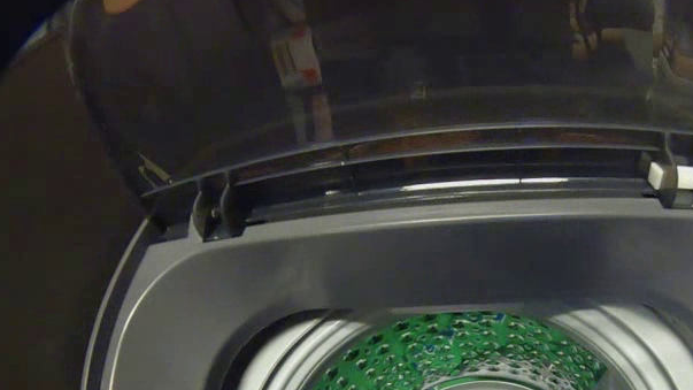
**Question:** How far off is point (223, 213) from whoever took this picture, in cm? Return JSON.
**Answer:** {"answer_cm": 17.6}

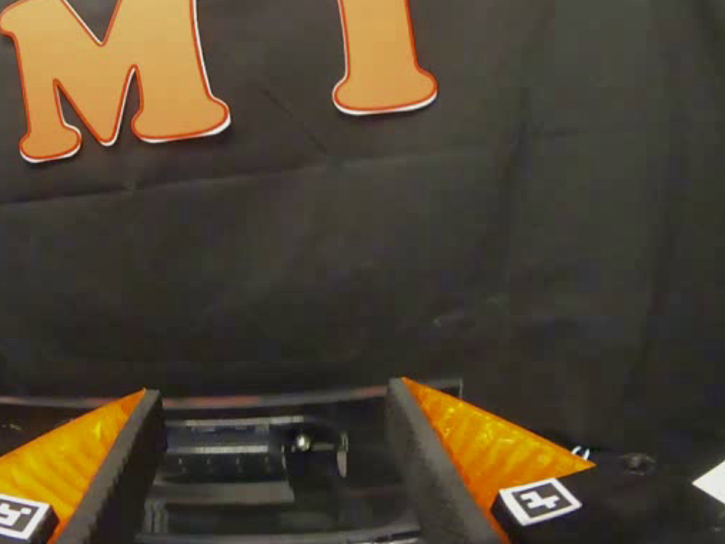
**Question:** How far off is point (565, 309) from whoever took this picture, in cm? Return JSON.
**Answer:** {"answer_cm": 85.4}

